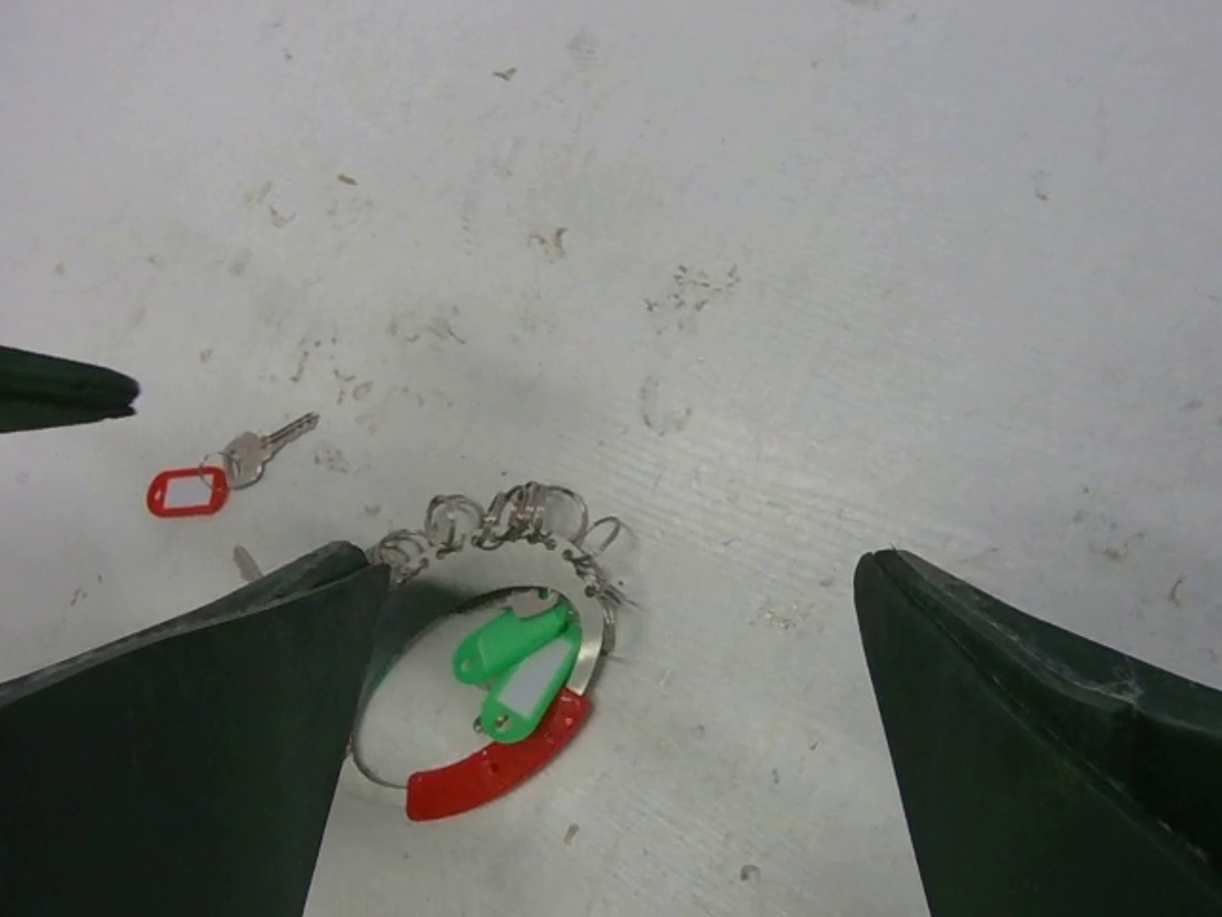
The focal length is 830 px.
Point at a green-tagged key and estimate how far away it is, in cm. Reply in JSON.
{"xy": [510, 635], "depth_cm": 30.5}
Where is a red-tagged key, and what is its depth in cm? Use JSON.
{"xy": [189, 488], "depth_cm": 38.4}
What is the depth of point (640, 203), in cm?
33.9
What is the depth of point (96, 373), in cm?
18.1
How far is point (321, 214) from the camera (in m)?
0.401
